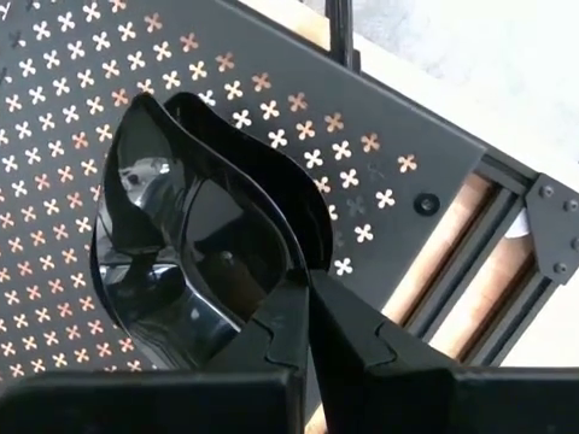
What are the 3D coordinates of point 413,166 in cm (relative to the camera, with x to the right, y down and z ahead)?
(4.7, -1.9, 15.2)

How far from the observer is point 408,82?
0.897ft

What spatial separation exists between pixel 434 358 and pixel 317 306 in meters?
0.030

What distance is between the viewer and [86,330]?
0.172 m

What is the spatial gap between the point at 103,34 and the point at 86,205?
69 mm

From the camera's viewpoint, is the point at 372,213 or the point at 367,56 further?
the point at 367,56

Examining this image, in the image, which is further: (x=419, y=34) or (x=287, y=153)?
(x=419, y=34)

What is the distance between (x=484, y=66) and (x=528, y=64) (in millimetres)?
29

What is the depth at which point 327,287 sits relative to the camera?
9.2cm

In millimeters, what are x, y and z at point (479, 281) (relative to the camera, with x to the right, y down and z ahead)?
(145, 49, 304)

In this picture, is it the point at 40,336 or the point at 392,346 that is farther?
the point at 40,336

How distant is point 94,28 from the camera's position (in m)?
0.150

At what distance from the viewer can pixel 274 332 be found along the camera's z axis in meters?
0.069

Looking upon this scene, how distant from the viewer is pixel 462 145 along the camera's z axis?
150mm

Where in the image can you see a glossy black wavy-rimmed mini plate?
(181,229)

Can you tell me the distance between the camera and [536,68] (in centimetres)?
26.2

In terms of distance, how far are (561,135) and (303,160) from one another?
0.218m

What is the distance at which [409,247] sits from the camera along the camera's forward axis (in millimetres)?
157
